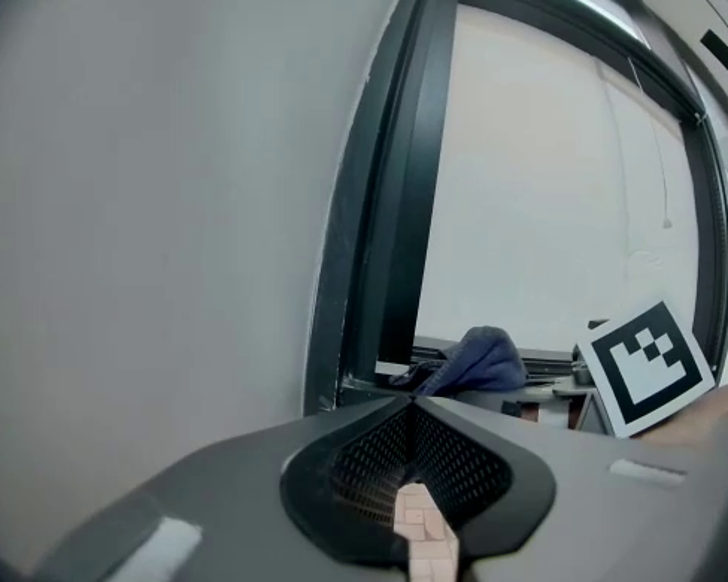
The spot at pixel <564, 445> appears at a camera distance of 4 centimeters.
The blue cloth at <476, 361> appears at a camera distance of 16 centimeters.
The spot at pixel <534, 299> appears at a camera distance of 27 centimeters.
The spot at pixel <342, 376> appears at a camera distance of 23 centimeters.
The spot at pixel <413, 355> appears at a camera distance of 24 centimeters.
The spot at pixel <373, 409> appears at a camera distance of 10 centimeters.
